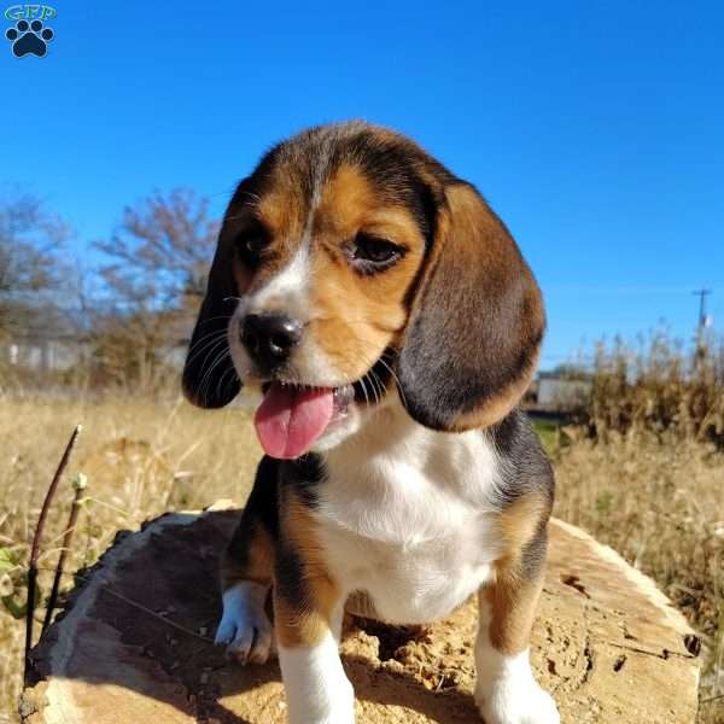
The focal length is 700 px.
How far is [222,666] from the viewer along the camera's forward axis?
8.68ft

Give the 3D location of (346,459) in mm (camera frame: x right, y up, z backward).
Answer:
(-49, -312, -2266)

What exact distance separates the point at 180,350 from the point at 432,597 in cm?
1751

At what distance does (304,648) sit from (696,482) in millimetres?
4599

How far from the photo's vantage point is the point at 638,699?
2.60 meters

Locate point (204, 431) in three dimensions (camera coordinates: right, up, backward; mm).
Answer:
(-1907, -840, -8531)

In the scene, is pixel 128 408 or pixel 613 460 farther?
pixel 128 408

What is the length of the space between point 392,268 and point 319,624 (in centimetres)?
112

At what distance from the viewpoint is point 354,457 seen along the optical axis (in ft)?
7.41

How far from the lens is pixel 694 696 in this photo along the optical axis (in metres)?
2.61

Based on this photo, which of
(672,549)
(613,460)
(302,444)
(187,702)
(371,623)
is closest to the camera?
(302,444)

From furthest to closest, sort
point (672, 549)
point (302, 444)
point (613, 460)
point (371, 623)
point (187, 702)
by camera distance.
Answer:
point (613, 460), point (672, 549), point (371, 623), point (187, 702), point (302, 444)

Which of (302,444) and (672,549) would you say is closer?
(302,444)

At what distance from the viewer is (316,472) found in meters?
2.30

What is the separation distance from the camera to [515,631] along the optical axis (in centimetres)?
234

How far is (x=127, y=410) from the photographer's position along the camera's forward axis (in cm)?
929

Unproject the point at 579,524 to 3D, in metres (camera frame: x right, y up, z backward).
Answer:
(1.73, -1.29, -5.61)

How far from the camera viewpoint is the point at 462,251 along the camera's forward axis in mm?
2127

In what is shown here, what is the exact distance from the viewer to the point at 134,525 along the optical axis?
4.74 m

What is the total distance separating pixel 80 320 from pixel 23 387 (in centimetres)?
799

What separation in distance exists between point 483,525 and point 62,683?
4.75ft

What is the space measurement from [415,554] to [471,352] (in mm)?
656

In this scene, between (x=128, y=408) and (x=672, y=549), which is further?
(x=128, y=408)
